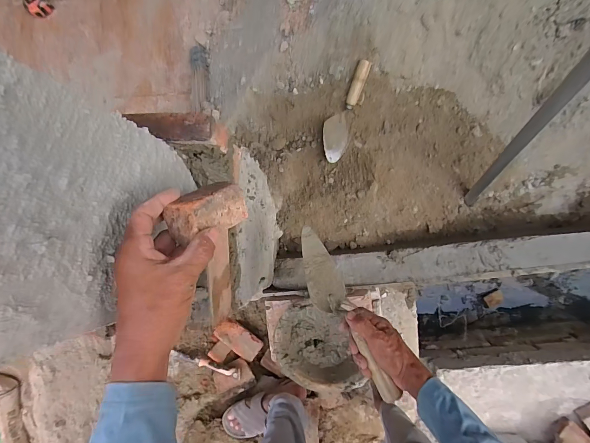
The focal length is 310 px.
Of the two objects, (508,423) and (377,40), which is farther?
(508,423)

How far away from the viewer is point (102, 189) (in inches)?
12.06

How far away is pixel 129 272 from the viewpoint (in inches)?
10.34

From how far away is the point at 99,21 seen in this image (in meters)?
1.25

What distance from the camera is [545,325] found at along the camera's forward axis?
145.4 centimetres

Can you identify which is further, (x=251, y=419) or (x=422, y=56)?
(x=251, y=419)

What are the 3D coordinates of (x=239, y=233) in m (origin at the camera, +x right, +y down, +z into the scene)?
(-0.103, 0.023, 0.580)

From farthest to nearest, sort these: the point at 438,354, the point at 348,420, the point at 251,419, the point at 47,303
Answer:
the point at 438,354 → the point at 348,420 → the point at 251,419 → the point at 47,303

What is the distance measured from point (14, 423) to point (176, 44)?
1.73 meters

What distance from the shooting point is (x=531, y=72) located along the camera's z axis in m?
0.90

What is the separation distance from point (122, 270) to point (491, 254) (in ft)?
3.30

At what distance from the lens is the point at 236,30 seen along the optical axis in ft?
3.56

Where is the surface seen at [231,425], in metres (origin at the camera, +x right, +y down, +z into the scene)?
(-0.200, 0.648, 0.992)

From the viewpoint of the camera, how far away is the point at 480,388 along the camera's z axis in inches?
44.77

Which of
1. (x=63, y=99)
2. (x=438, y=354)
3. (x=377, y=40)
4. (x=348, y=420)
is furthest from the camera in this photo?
(x=438, y=354)

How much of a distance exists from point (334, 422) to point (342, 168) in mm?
882

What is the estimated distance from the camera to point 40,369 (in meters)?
1.27

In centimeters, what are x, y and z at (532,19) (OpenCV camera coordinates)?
(65.6, -55.7, 86.5)

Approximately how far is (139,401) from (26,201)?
17.2 cm

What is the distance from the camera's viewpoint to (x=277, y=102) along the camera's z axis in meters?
0.98

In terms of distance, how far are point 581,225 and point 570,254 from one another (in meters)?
0.30

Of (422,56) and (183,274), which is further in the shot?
(422,56)

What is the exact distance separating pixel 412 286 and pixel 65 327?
1.00 m
